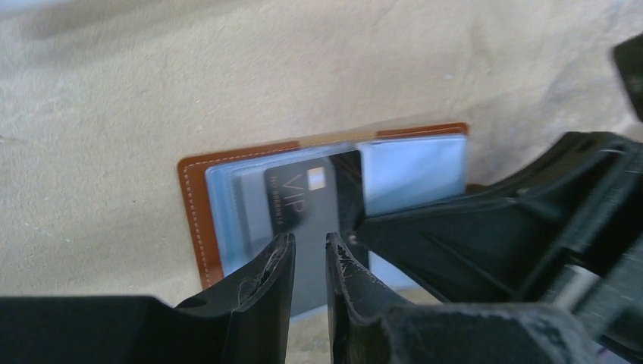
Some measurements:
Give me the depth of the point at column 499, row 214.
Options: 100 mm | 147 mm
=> 147 mm
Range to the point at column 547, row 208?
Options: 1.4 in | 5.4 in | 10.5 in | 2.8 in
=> 5.4 in
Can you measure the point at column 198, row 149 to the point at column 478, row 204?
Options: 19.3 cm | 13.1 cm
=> 13.1 cm
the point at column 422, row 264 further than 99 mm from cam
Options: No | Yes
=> Yes
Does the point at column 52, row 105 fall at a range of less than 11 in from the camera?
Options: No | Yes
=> Yes
